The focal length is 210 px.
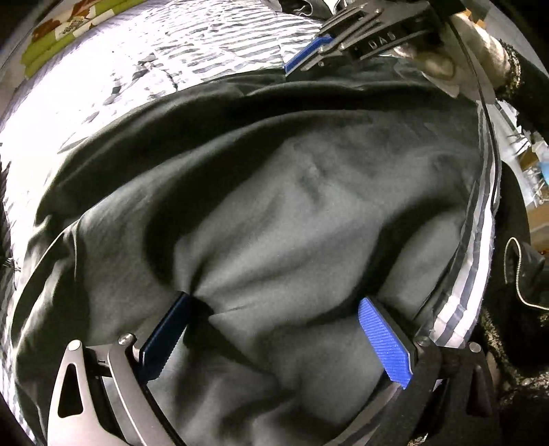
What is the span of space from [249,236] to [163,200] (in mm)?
52

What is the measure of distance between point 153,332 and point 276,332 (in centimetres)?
6.1

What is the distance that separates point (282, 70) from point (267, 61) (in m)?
0.023

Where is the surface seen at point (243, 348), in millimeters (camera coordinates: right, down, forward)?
(-17, 61, 100)

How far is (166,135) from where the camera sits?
11.3 cm

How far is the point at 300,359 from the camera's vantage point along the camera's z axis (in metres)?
0.103

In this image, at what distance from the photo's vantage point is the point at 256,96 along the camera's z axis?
12.6cm

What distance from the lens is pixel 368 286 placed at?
0.112m

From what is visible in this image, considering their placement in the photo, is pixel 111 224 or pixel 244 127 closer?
pixel 111 224

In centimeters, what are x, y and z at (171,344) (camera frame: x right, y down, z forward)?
(-4.8, 5.1, 7.9)

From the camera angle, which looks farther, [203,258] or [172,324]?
[203,258]

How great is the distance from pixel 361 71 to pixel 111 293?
296 mm

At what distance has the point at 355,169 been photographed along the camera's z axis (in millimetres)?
124

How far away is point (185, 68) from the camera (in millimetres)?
146

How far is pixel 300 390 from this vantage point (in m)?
0.096

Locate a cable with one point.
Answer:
(492, 136)

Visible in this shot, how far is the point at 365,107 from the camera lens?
147 millimetres

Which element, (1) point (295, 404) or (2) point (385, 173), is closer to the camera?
(1) point (295, 404)
